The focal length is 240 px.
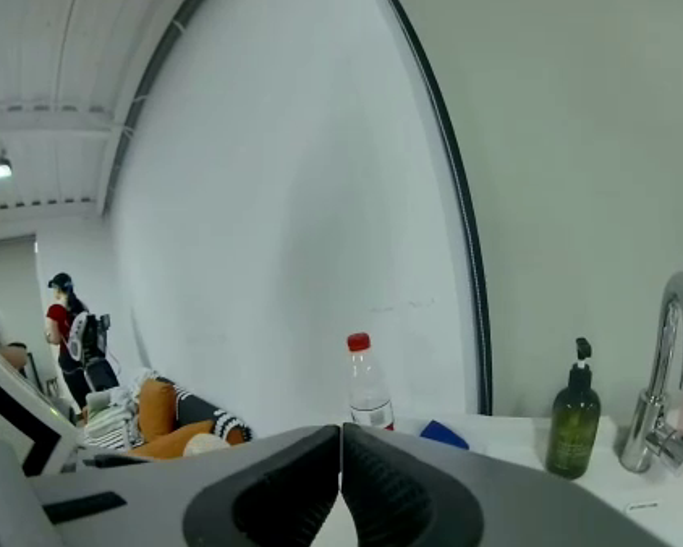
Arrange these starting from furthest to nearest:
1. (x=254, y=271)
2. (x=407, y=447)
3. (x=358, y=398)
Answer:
(x=254, y=271), (x=358, y=398), (x=407, y=447)

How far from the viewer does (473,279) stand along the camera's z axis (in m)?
0.484

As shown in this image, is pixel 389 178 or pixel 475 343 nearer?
pixel 389 178

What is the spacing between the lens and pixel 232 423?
2.752 ft

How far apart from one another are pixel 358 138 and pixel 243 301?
54.7 cm

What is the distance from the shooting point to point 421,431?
0.374m

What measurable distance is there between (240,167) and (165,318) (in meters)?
1.050

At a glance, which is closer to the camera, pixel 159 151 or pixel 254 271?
pixel 254 271

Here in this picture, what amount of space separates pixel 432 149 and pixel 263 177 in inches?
17.01

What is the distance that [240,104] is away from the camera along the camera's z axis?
2.233ft

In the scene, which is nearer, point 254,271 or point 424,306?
point 424,306

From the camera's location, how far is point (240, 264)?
2.327 feet

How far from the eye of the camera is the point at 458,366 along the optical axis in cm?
36.1

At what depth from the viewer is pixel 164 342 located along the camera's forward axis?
1.291 meters

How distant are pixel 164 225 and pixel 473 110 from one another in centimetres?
138.6

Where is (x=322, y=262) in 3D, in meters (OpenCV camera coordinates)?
(-0.039, -0.023, 0.519)

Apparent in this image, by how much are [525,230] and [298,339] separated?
561mm

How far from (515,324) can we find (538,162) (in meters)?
0.336

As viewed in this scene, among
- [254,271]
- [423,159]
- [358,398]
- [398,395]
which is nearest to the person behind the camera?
[358,398]

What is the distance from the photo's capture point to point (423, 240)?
1.279ft

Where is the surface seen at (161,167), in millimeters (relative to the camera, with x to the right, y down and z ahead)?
(-1014, -627, 1165)

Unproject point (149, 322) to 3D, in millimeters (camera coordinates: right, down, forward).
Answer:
(-1390, 327, 1472)

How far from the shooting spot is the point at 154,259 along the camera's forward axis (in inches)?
49.13
